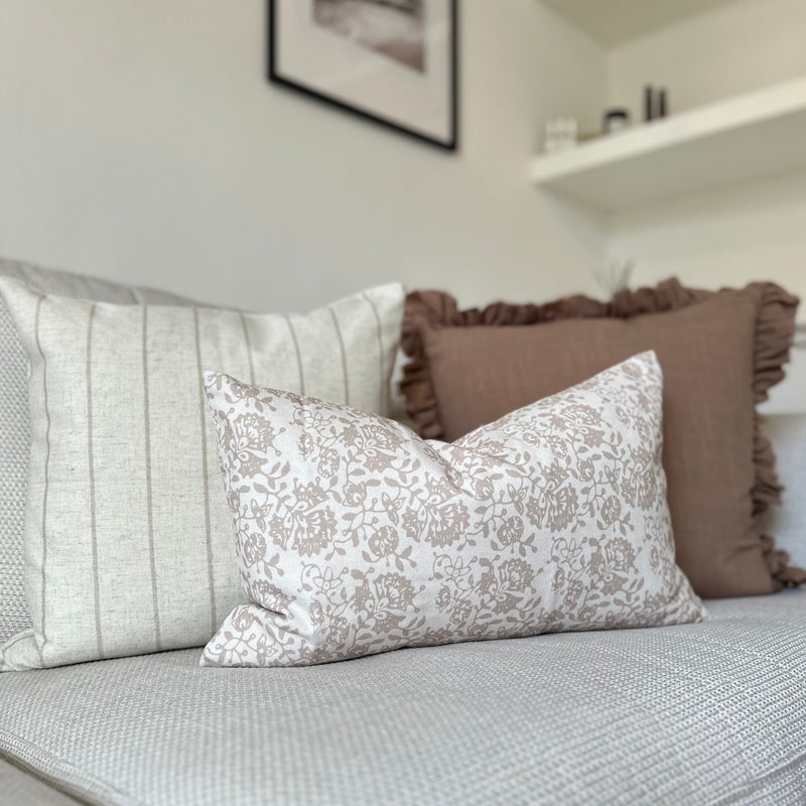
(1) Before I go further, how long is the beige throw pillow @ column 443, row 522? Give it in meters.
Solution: 0.450 m
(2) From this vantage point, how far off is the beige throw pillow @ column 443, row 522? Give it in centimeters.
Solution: 131.3 cm
